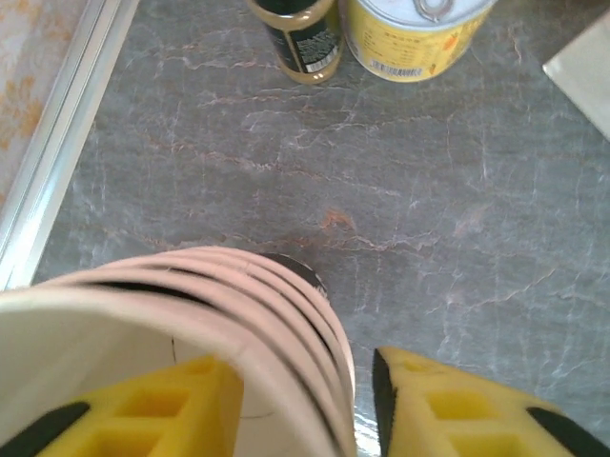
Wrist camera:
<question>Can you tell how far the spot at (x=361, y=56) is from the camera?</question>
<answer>Approximately 20.9cm.</answer>
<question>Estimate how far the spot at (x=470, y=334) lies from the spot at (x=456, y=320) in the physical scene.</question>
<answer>Straight line: 1.1cm.</answer>
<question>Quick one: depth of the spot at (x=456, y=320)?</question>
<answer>Around 21.4cm.</answer>
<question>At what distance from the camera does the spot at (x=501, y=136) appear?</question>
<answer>Close to 20.9cm.</answer>
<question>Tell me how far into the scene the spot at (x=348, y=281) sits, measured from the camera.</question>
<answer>The depth is 22.2cm.</answer>
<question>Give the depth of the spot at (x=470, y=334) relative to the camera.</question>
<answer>The spot at (x=470, y=334) sits about 21.3cm away.</answer>
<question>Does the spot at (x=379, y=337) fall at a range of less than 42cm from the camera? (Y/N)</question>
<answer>Y</answer>
